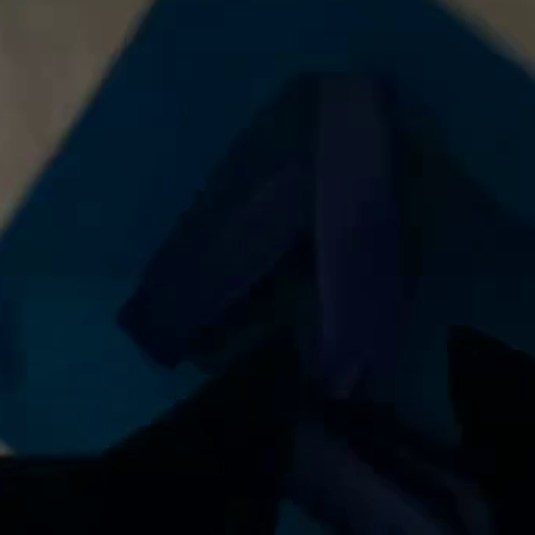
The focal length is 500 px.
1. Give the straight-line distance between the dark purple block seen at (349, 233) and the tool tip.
1.2 in
